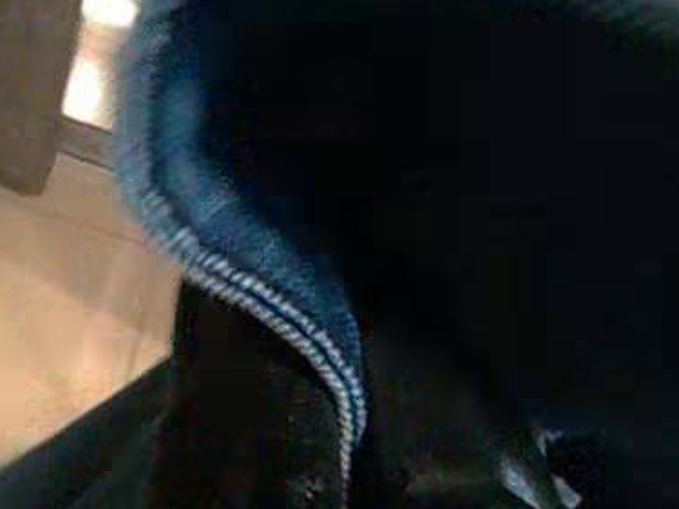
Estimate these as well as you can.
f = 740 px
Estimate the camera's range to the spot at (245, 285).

about 6.0 centimetres

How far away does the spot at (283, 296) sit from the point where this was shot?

about 6.0 centimetres

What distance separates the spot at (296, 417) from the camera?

about 5.6 centimetres

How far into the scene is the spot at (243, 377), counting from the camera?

about 5.7 centimetres

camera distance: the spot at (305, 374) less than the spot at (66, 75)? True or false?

true

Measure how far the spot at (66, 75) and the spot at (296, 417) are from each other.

about 115.3 centimetres

